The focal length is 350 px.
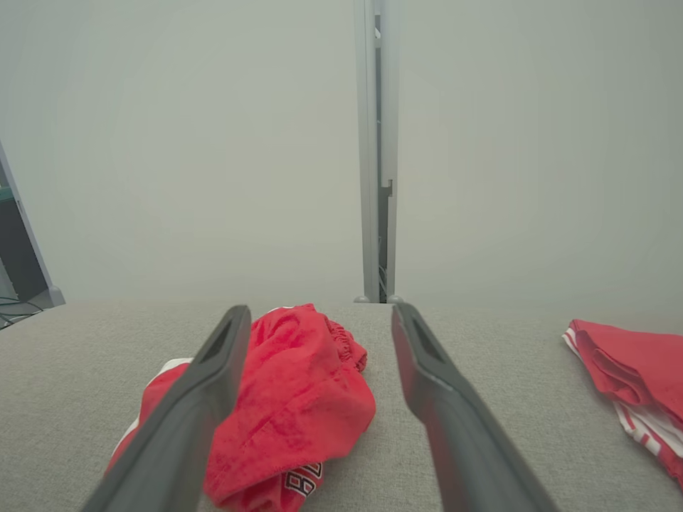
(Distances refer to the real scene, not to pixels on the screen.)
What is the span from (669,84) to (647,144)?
94 mm

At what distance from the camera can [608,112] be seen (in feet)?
2.070

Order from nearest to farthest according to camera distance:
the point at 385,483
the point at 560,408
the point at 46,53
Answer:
the point at 385,483 < the point at 560,408 < the point at 46,53

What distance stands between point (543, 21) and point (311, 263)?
0.602 metres

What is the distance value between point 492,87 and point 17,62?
41.78 inches

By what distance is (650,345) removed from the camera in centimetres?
31.2

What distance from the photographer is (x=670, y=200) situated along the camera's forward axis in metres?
0.649

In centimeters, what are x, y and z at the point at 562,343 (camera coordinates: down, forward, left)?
(9.3, 37.9, -23.3)

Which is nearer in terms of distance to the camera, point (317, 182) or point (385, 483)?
point (385, 483)

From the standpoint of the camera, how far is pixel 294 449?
173 millimetres

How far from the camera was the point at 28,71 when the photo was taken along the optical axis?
79.7cm

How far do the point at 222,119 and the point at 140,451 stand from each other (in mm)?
802

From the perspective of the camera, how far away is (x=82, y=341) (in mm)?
414

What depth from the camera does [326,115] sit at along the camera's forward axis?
715 mm

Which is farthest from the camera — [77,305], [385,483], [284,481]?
[77,305]

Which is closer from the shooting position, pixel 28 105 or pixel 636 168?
pixel 636 168

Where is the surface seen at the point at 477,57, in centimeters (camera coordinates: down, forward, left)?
(-34.1, 64.5, -23.3)

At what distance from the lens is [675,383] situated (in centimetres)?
25.7

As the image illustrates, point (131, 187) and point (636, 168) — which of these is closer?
point (636, 168)

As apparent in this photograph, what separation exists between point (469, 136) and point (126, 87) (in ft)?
2.407

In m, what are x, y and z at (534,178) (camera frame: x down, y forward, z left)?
(-0.143, 0.685, -0.356)

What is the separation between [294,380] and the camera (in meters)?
0.196
